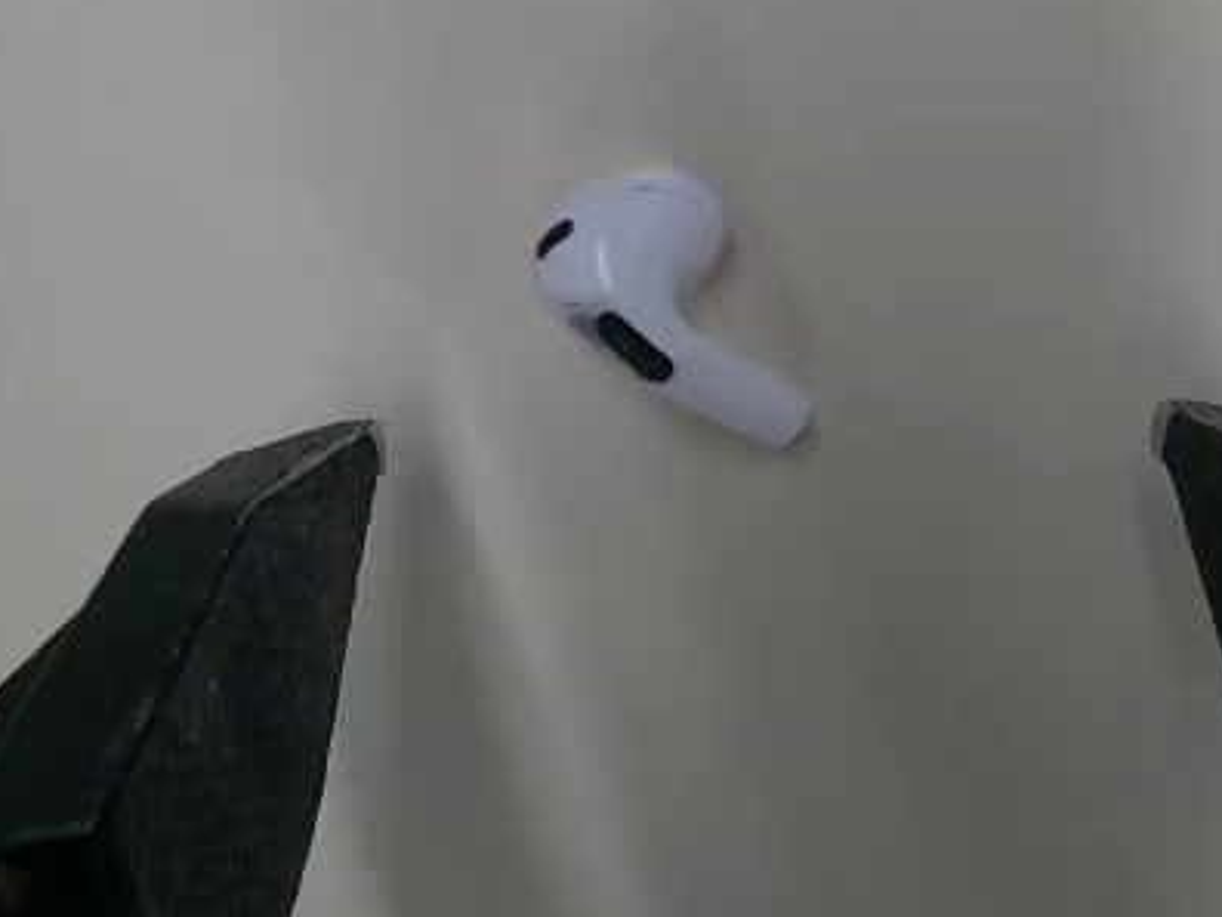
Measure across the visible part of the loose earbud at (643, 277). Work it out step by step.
Physical size ≈ 2.6 cm
Opposite edges: (602, 180), (706, 421)
Apparent size = √((706 − 602)² + (421 − 180)²) = 262 px
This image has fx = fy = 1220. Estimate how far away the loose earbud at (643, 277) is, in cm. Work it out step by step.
Depth = focal length × physical size / apparent size = 1220 × 2.6 / 262 = 12.1 cm
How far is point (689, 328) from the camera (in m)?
0.118
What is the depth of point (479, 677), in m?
0.126
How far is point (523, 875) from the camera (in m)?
0.129
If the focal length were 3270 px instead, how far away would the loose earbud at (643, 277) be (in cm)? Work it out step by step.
Depth = focal length × physical size / apparent size = 3270 × 2.6 / 262 = 32.5 cm
